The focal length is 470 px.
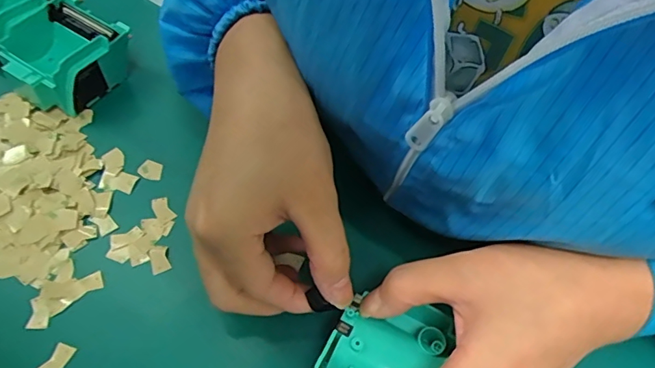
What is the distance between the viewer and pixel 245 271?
0.228 meters

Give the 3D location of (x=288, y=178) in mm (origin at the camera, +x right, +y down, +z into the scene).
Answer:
(-18, -2, 220)

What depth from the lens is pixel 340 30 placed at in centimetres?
20.8

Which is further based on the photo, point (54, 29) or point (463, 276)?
point (54, 29)

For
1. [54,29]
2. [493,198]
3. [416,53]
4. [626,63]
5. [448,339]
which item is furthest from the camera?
[54,29]

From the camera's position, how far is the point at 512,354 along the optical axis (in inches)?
8.05

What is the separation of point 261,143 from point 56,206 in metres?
0.172

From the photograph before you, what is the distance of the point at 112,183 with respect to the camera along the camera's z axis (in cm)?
32.7

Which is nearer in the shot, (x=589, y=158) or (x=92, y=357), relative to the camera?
(x=589, y=158)

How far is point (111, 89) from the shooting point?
36.6cm

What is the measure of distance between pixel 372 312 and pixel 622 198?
127mm

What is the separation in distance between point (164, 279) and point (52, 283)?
0.066m

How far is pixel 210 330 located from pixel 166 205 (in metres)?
0.090

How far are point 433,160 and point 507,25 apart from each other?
0.064 m

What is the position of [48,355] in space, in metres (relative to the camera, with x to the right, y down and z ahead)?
(-0.158, 0.097, 0.269)

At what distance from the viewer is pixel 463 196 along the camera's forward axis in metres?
0.223

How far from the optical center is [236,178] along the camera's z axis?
217 mm

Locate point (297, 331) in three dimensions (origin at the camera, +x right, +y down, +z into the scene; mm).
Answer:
(-18, 88, 283)

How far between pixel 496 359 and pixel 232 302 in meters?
0.133

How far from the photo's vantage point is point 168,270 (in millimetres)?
298

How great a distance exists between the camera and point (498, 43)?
0.186 metres

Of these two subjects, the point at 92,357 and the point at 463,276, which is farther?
the point at 92,357

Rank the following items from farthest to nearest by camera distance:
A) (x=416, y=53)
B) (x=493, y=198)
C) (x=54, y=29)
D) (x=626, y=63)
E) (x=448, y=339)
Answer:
(x=54, y=29)
(x=448, y=339)
(x=493, y=198)
(x=416, y=53)
(x=626, y=63)
